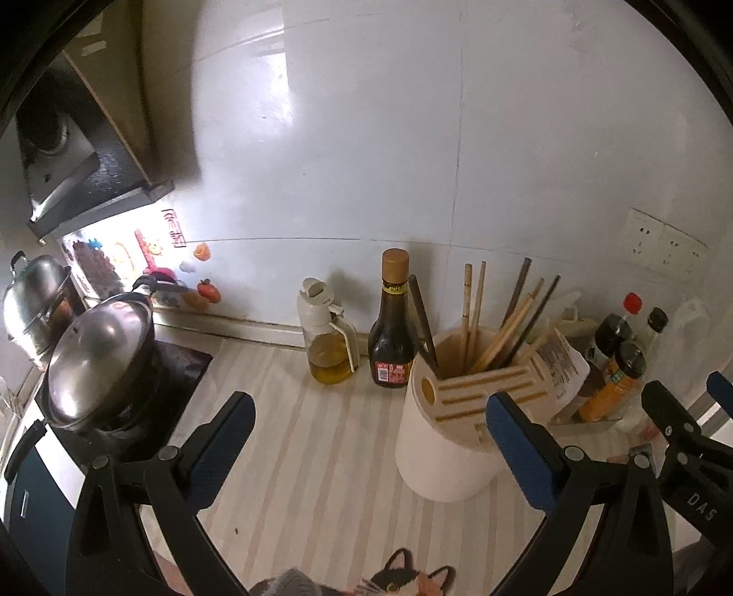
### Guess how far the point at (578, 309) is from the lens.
14.5 inches

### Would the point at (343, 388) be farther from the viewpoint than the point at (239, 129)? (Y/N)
Y

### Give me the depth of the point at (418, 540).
10.8 inches

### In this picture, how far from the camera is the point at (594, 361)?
13.2 inches

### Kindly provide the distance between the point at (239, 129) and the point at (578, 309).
22.6 inches

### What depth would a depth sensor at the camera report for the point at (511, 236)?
12.8 inches

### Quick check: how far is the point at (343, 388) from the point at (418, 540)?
11.0 inches

